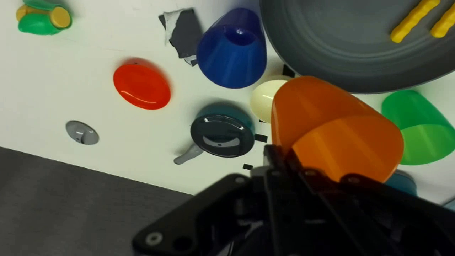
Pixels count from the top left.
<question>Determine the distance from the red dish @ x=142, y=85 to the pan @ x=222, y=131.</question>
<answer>6.0 inches.</answer>
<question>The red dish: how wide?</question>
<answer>3.8 inches.</answer>
